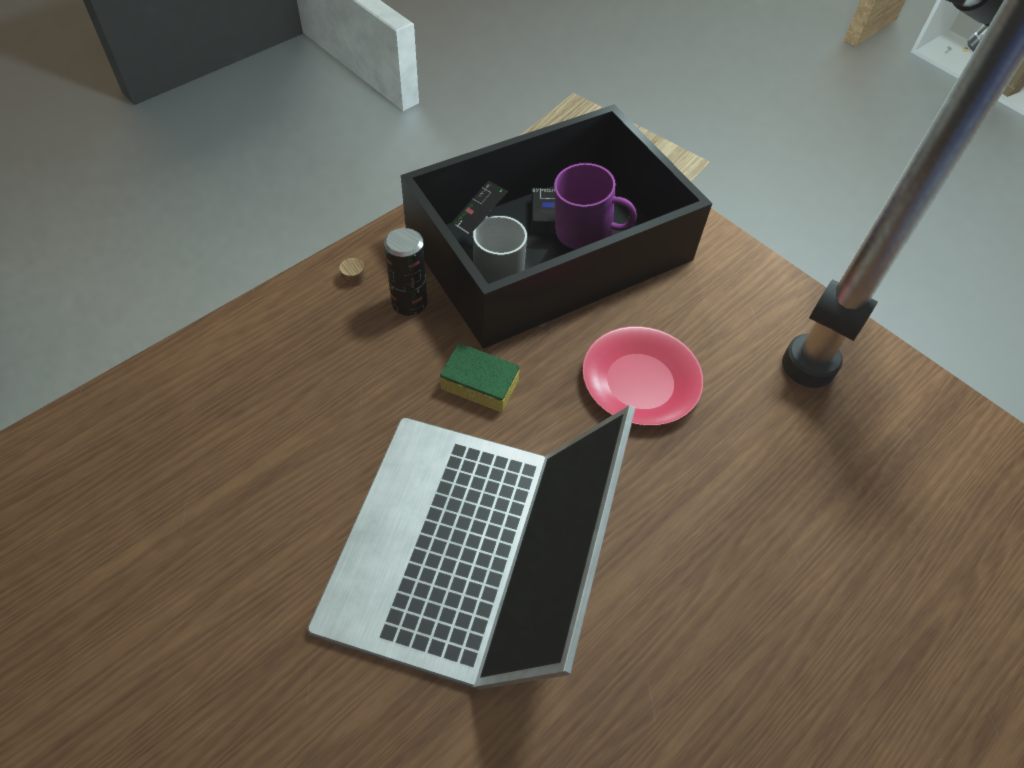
Give an estimate of the distance between the plate at pixel [643, 374] and the can at pixel [406, 271]. Answer: 362 millimetres.
the camera and the can at pixel [406, 271] more than 850 millimetres apart? Yes or no? Answer: Yes.
Tell me how far it is between point [13, 373] and the mug at pixel [499, 241]. Answer: 1303 millimetres.
